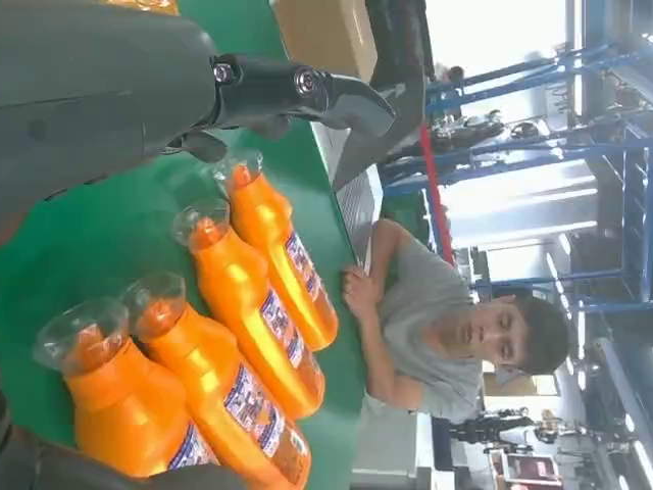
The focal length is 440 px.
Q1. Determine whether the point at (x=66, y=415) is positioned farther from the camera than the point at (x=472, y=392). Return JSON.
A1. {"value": false}

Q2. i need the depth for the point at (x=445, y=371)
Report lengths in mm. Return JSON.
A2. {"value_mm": 1016}

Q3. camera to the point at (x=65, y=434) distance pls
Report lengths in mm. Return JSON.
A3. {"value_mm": 260}

